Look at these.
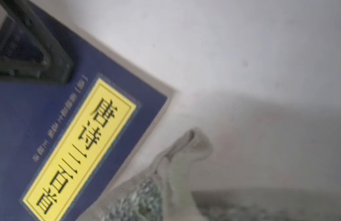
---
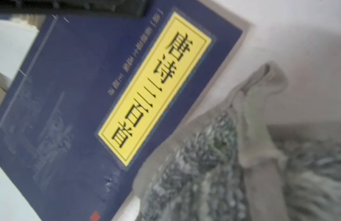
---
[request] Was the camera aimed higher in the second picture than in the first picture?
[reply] no
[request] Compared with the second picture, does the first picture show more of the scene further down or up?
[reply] up
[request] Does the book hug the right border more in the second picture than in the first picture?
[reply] yes
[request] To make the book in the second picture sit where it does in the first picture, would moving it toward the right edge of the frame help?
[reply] no
